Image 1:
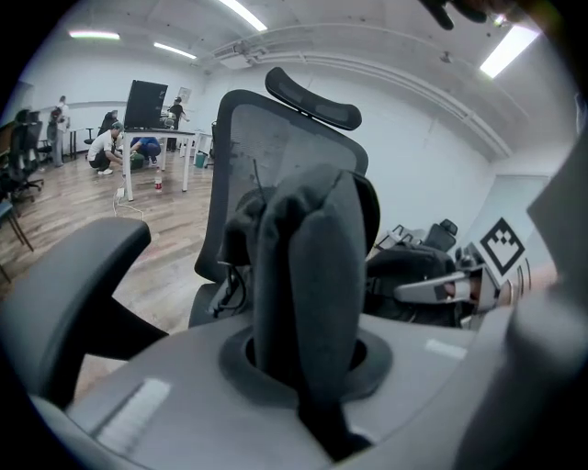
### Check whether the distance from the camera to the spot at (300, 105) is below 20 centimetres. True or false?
False.

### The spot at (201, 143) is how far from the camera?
Roughly 297.2 centimetres.

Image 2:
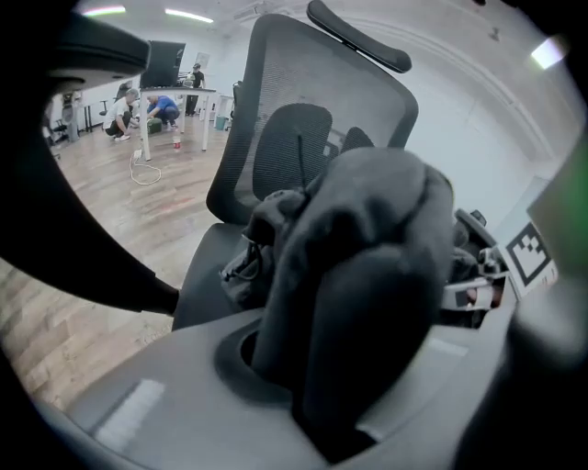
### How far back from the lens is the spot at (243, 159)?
23.5 centimetres.

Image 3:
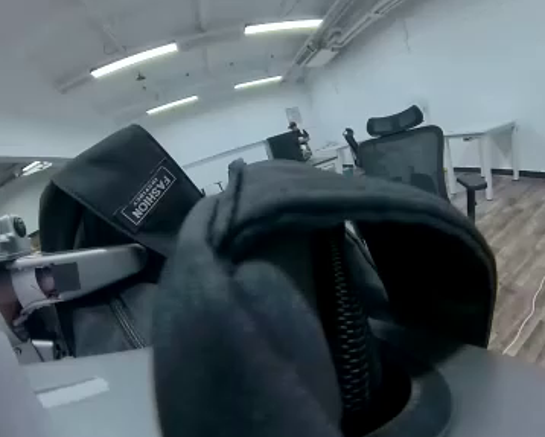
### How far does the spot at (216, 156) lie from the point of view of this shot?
I'd estimate 593.8 centimetres.

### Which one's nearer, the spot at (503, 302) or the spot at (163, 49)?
the spot at (503, 302)

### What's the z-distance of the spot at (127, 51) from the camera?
Depth: 328.3 centimetres.

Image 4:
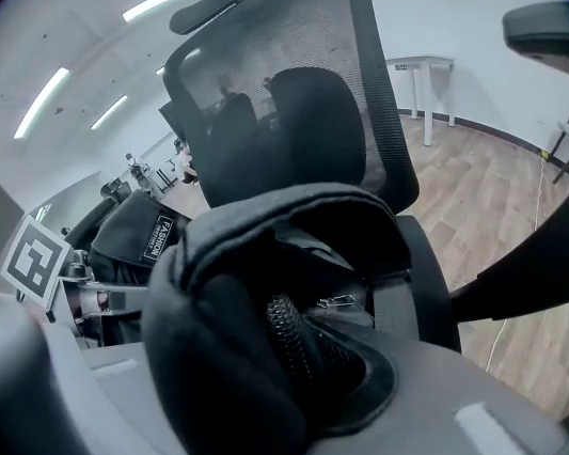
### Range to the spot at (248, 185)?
Estimated at 34.6 centimetres.

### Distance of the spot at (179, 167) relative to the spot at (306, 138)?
That's roughly 339.6 centimetres.

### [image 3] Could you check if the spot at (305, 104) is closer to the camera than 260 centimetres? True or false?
False.

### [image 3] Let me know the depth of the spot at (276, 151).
About 281.9 centimetres.

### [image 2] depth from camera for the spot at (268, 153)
Roughly 24.8 centimetres from the viewpoint.

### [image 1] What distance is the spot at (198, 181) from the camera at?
Around 199.9 centimetres.

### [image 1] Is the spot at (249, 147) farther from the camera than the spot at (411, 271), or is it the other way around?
The spot at (249, 147).

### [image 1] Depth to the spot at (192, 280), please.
I'd estimate 74.0 centimetres.

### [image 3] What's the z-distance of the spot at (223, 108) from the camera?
Depth: 577.3 centimetres.

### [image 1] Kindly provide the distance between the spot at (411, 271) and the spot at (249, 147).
Somewhere around 43.6 centimetres.

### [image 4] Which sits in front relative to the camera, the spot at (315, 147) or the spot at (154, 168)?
the spot at (315, 147)

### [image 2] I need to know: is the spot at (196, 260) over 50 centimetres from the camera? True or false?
False.

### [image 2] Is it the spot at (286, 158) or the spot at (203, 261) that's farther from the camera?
The spot at (286, 158), it's more distant.

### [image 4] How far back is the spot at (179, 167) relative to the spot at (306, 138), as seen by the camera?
The gap is 248.8 centimetres.

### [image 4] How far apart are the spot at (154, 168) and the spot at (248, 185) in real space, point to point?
About 569.3 centimetres, straight-line.

